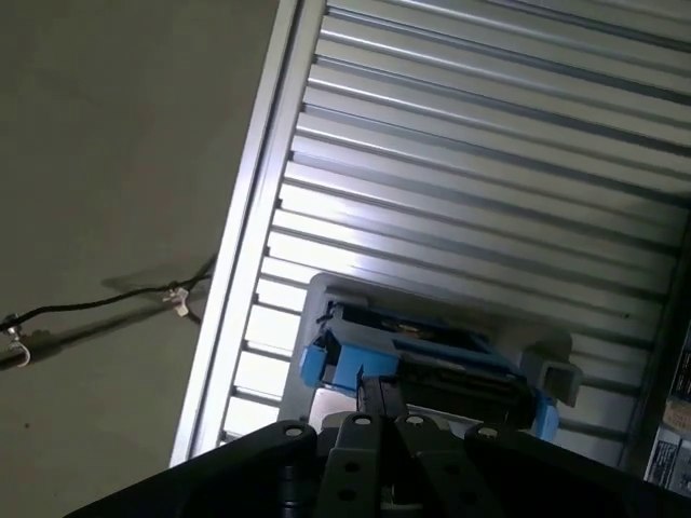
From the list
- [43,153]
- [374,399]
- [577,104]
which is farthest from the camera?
[43,153]

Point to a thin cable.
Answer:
[95, 304]

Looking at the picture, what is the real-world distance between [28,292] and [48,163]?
1.188 feet

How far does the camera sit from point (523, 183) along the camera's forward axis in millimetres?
340

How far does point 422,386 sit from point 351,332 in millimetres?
44

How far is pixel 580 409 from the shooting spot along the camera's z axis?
345 mm

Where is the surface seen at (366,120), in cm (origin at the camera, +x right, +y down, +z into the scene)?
(1.8, -11.7, 34.4)

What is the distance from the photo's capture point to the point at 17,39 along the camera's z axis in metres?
1.161

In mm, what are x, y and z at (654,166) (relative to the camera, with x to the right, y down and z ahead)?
(248, -79, 338)

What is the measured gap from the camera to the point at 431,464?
85mm

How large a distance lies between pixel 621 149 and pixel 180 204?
1060 mm

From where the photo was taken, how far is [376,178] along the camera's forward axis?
0.344 m

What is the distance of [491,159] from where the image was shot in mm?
340

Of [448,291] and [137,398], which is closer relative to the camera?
[448,291]

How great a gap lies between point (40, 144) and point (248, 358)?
1.184 metres

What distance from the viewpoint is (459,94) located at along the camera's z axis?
1.114 feet

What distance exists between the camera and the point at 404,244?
1.130ft

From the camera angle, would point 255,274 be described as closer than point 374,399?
No
